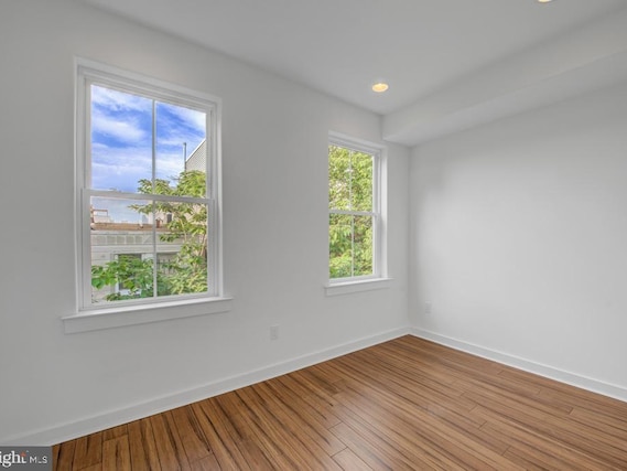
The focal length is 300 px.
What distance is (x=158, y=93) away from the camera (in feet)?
7.49

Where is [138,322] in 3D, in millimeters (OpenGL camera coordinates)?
(-1174, -587, -2089)

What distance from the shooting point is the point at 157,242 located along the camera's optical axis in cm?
227

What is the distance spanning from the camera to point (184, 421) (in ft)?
6.77

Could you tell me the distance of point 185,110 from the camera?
7.95 ft

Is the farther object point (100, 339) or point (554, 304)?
point (554, 304)

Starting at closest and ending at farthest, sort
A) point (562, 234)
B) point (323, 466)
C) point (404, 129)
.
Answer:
point (323, 466), point (562, 234), point (404, 129)

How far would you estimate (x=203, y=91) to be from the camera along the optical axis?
237 cm

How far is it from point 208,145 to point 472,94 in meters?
2.32

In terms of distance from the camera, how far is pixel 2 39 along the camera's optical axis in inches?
68.7

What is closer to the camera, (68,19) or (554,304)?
(68,19)

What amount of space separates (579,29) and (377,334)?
317cm

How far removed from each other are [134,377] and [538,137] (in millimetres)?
3800

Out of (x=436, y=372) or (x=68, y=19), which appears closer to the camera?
(x=68, y=19)

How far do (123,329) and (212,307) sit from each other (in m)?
0.57

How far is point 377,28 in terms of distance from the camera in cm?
207

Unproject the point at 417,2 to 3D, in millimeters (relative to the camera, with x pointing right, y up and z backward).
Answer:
(648, 1445, -1837)

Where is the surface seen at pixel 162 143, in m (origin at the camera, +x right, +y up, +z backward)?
(-1.12, 0.68, -2.31)

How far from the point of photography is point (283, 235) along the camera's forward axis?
9.06 feet

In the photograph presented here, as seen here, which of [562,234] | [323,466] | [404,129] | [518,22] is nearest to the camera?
[323,466]

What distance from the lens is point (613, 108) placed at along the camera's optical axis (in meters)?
2.25

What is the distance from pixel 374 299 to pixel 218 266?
1.85m

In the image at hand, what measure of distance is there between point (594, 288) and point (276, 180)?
282 cm
